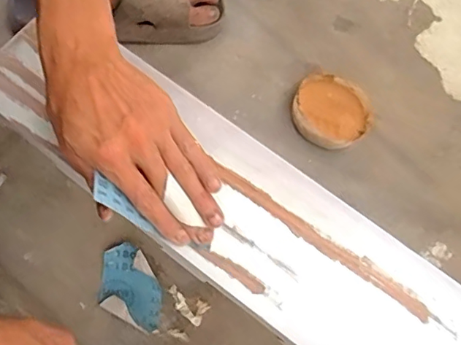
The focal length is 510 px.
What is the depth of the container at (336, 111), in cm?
65.5
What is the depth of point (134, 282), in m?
0.554
